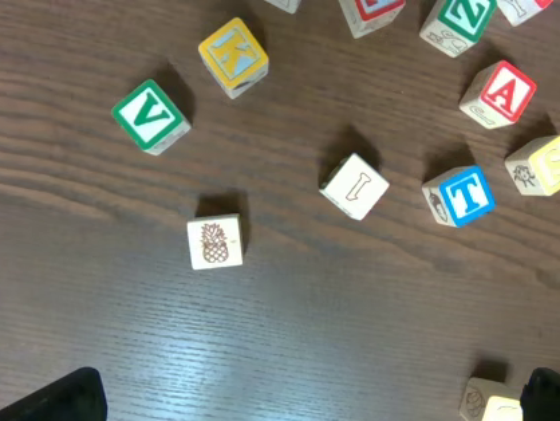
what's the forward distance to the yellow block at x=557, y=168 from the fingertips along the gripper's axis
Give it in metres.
0.204 metres.
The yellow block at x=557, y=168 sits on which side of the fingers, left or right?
Right.
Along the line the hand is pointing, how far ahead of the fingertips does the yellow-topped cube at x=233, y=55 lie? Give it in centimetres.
20.1 centimetres.
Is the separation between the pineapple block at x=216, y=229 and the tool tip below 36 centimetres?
Yes.
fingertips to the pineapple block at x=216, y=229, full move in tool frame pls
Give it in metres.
Left 0.056 metres, then down 0.036 metres, then forward 0.166 metres.
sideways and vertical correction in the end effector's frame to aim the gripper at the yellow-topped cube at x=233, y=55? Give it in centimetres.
Left 4.4 centimetres, then up 5.8 centimetres.
